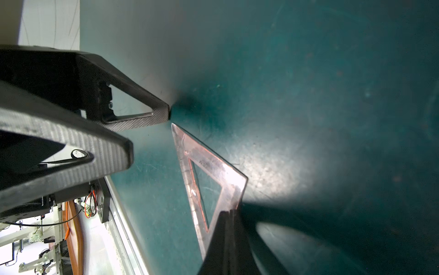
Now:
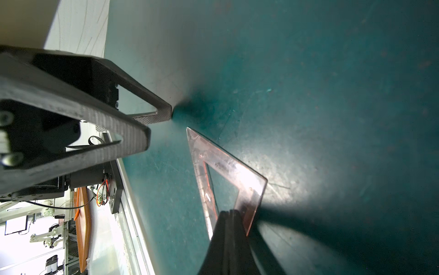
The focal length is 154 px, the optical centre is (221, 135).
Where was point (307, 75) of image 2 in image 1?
[246, 75]
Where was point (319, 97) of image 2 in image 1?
[255, 91]
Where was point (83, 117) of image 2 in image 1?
moved
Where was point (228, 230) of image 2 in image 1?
on the gripper
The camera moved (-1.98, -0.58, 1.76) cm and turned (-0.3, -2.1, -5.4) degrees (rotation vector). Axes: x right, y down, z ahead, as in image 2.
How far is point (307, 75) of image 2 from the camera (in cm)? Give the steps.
In image 1: (246, 75)
Lens distortion: small
With the camera's turn undone = (246, 75) rotated by (0.3, 2.1, 5.4) degrees = (258, 77)
Parallax in x = 258 - 307 = -49 px
Pixels from centre = 258 - 221 = 37 px
Depth = (focal length * move right - pixels from centre * move ahead) / parallax = (154 * (-1.98) - 37 * 1.76) / (-49) = (-304.92 - 65.12) / (-49) = -370.04 / (-49) = 7.6 cm
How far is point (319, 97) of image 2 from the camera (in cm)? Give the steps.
In image 1: (255, 91)
Lens distortion: small
With the camera's turn undone = (255, 91) rotated by (0.3, 2.1, 5.4) degrees = (265, 93)
Parallax in x = 265 - 319 = -54 px
Pixels from centre = 265 - 221 = 44 px
Depth = (focal length * move right - pixels from centre * move ahead) / parallax = (154 * (-1.98) - 44 * 1.76) / (-54) = (-304.92 - 77.44) / (-54) = -382.36 / (-54) = 7.1 cm
